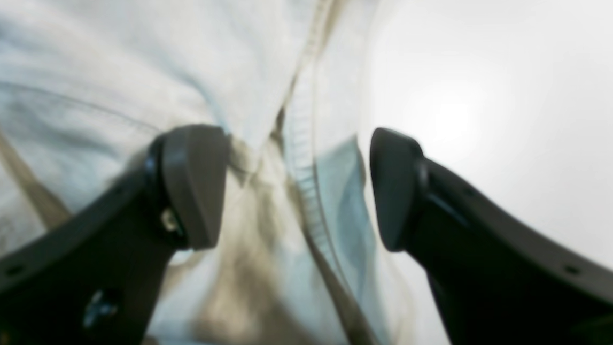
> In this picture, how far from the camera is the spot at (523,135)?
12.8 cm
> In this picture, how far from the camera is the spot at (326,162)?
10.5 cm
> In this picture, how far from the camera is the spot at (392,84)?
11.4 cm
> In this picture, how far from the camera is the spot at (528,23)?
12.8 cm
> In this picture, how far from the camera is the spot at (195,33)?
10.3 cm
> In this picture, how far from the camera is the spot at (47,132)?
10.0 cm
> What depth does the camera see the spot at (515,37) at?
12.8 cm
